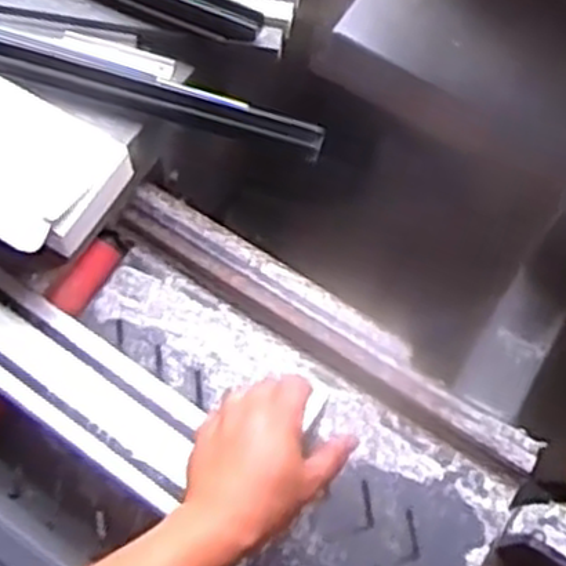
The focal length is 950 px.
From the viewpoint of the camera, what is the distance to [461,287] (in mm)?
1374

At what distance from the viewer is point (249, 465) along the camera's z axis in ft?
2.070

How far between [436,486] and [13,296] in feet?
1.244

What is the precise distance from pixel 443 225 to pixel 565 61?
61.2cm

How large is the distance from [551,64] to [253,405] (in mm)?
398

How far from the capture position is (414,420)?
816 mm

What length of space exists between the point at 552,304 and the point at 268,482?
14.32 inches

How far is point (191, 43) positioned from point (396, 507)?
16.82 inches

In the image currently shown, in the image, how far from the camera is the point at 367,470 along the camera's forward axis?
0.809 metres

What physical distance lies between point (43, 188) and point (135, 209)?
159mm

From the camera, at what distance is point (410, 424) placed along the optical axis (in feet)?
2.682

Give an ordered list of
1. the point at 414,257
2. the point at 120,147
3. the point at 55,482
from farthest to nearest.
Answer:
1. the point at 414,257
2. the point at 55,482
3. the point at 120,147

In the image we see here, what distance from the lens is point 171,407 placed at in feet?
2.599

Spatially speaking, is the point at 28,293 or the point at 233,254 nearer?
the point at 28,293

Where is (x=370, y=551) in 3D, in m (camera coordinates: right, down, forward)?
(0.070, 0.215, 0.793)

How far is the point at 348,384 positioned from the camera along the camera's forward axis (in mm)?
855

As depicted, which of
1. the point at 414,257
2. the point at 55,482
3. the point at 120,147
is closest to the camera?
the point at 120,147

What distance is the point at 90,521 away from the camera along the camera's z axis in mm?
826

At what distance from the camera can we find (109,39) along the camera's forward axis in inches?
32.58

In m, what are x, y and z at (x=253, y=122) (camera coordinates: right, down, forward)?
(-0.025, -0.137, 0.801)

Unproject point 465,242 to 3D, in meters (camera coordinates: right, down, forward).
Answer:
(0.264, -0.060, 1.379)

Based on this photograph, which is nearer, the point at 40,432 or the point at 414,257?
the point at 40,432
